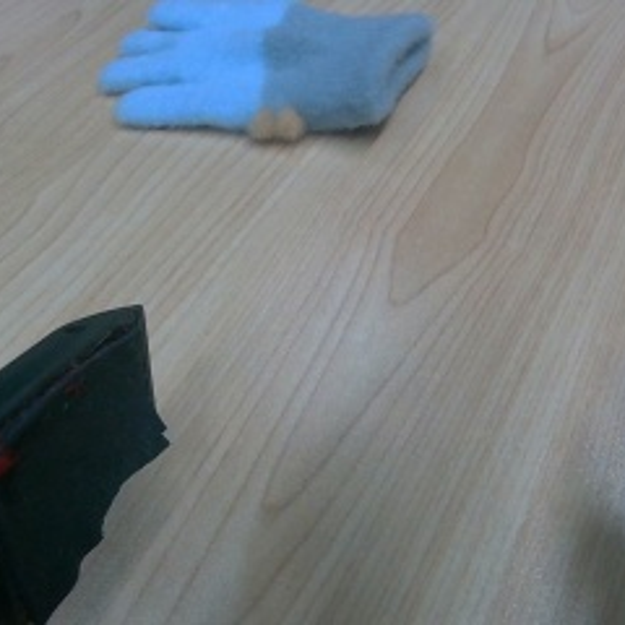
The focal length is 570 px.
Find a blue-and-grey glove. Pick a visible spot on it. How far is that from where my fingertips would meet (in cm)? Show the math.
Where the fingertips would meet: at (418, 345), depth ~ 11.2 cm
Blue-and-grey glove: at (272, 69), depth ~ 19.7 cm
Ahead = object depth - fingertip depth = 19.7 - 11.2 = 8.5 cm
Right of the fingertips ~ -4.3 cm
Down from the fingertips ~ -9.2 cm
Total distance = sqrt(ahead**2 + right**2 + down**2) = sqrt(8.5**2 + (-4.3)**2 + (-9.2)**2) = 13.2 cm
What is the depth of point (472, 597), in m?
0.10
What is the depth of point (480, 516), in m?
0.11
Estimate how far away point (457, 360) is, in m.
0.13
